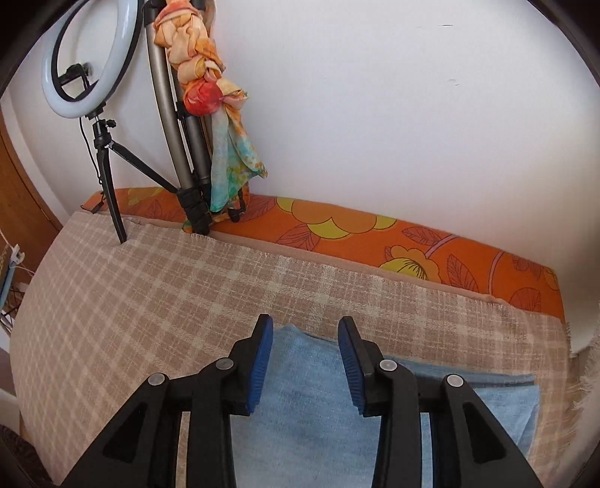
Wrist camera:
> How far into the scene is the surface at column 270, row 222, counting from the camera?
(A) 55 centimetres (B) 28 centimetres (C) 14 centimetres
(B)
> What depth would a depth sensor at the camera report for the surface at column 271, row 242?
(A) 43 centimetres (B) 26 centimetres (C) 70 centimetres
(B)
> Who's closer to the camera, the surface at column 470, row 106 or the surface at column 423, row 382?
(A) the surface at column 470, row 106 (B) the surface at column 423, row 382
(B)
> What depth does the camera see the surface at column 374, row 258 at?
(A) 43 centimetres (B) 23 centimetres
(B)
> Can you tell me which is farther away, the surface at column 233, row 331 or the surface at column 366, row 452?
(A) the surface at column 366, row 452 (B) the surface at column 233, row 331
(B)
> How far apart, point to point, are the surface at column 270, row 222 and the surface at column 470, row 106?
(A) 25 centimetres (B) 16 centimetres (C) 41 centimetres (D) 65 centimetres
(A)
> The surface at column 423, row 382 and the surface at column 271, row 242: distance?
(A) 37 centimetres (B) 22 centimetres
(B)
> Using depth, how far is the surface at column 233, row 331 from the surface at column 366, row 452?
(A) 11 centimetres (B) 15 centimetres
(B)
